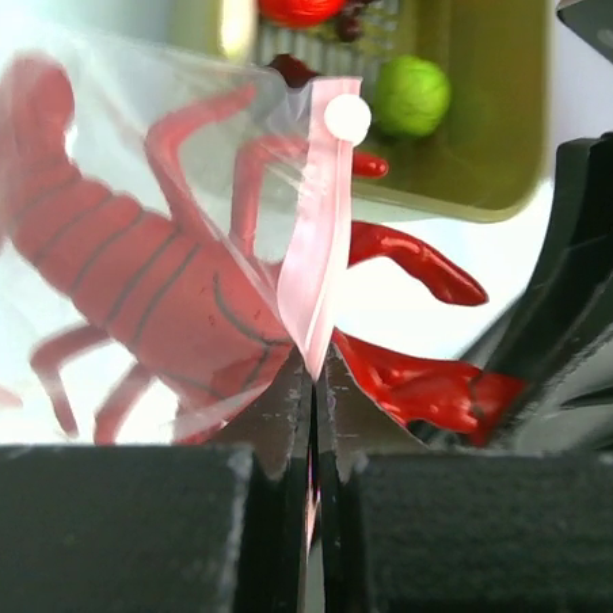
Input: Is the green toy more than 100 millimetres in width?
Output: no
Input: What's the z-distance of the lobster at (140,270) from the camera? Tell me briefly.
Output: Maybe 205 millimetres.
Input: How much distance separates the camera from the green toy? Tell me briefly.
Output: Its depth is about 443 millimetres.
